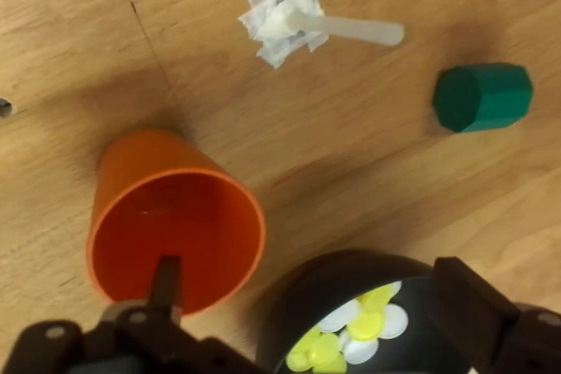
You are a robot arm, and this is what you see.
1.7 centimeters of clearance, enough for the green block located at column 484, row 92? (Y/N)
N
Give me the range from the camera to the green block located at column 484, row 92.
Looks like 25.4 centimeters.
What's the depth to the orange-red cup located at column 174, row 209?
Roughly 26.7 centimeters from the viewpoint.
